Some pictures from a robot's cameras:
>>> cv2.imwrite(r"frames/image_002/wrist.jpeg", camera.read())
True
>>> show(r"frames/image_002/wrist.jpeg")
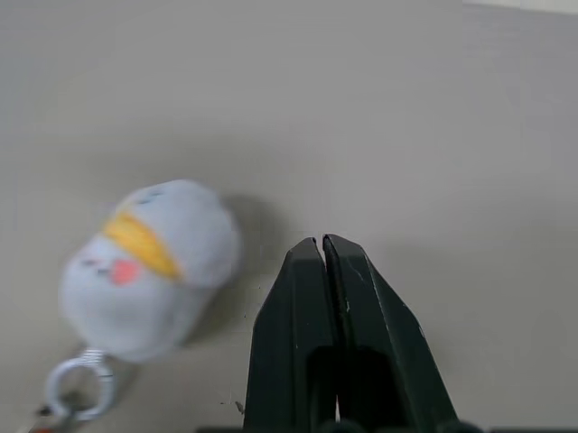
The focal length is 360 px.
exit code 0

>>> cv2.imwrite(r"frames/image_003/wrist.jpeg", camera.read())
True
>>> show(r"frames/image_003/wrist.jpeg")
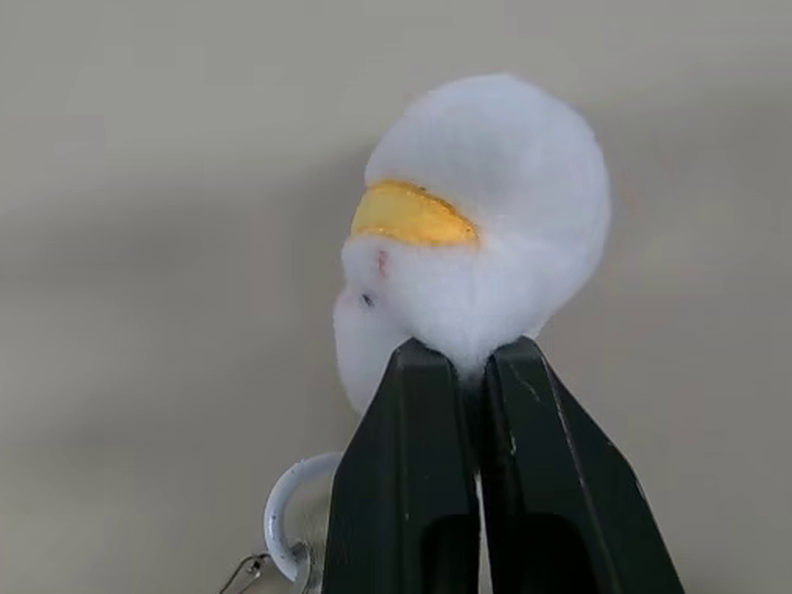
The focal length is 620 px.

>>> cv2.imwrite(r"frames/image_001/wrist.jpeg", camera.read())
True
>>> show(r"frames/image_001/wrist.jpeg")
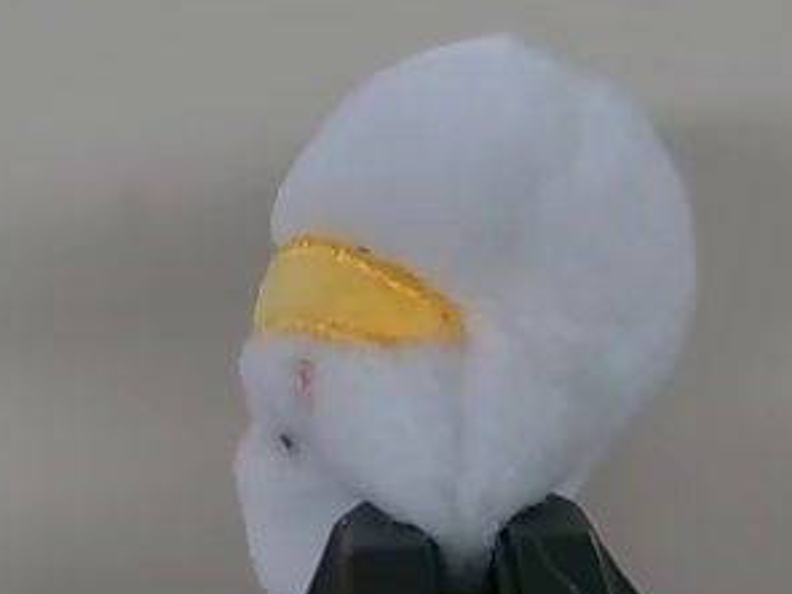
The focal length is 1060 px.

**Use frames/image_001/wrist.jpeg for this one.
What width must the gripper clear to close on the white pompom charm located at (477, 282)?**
4.3 centimetres

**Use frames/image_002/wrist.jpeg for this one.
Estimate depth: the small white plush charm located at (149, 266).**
12.4 centimetres

